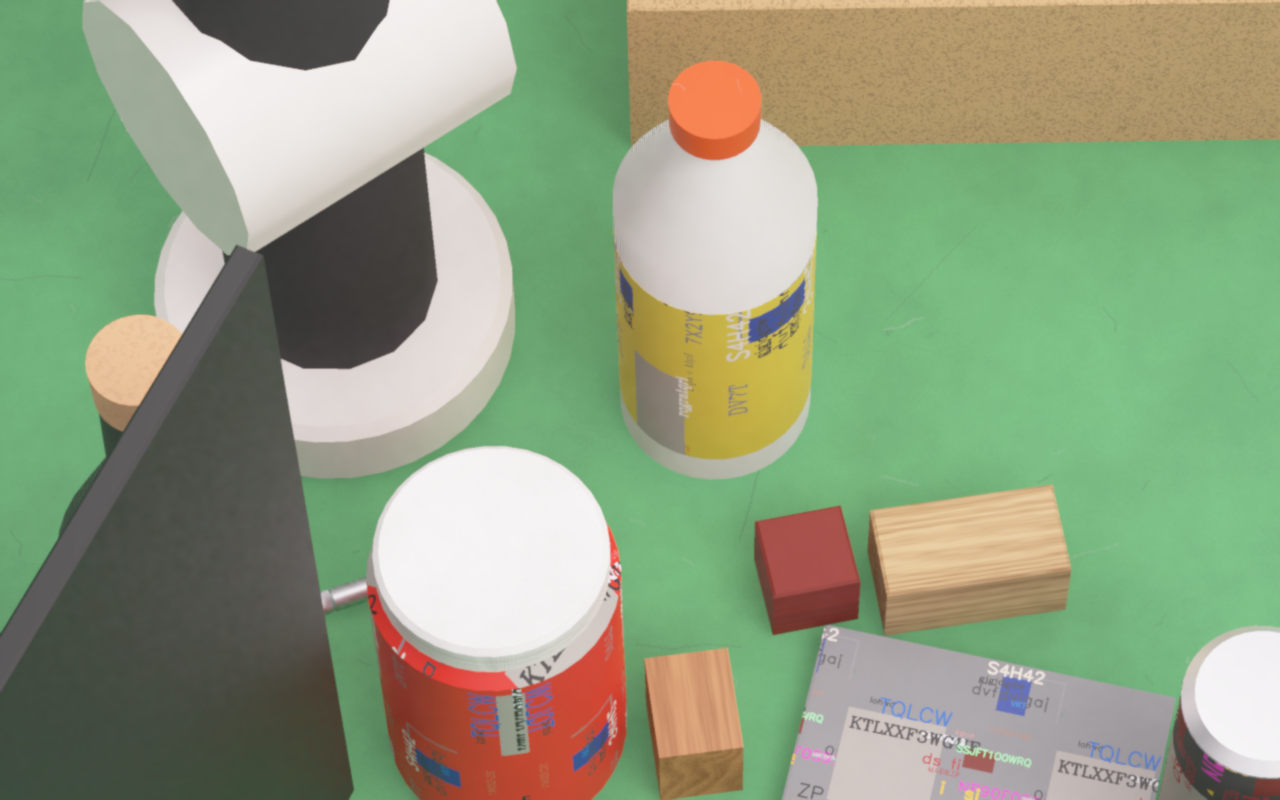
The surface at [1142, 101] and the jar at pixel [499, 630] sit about 37 centimetres from each other.
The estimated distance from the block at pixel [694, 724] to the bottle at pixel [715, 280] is 15 centimetres.
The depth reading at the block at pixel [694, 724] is 153 centimetres.
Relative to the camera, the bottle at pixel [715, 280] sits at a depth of 149 centimetres.
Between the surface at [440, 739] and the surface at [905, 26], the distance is 32 centimetres.
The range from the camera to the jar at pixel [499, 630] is 143 centimetres.
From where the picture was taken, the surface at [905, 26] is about 161 centimetres away.
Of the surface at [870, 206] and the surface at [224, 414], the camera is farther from the surface at [870, 206].
